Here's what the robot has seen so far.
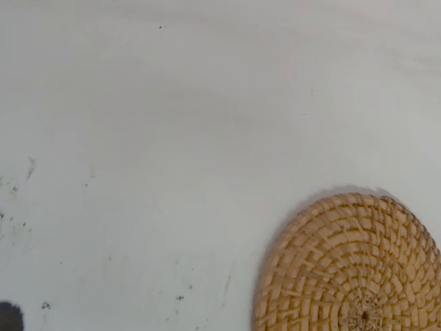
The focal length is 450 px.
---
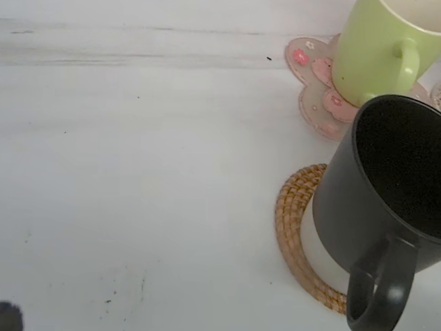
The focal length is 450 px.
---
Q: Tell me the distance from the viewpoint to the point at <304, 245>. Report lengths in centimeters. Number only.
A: 32.0
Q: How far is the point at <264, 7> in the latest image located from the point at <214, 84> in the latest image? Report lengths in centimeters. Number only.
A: 12.6
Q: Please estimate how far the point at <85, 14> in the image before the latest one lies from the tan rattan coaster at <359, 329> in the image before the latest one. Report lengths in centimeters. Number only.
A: 18.4
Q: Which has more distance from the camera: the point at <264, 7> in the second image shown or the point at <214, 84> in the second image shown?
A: point at <264, 7> in the second image shown
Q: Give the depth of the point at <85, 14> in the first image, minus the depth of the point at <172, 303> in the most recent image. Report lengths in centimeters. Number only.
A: -8.9
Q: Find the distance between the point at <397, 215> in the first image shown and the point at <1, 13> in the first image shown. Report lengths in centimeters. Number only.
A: 20.5
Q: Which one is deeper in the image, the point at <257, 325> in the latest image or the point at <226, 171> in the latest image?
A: point at <226, 171> in the latest image
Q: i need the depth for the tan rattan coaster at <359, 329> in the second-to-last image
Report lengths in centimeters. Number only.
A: 22.2
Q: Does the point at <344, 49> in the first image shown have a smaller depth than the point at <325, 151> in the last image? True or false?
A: True.
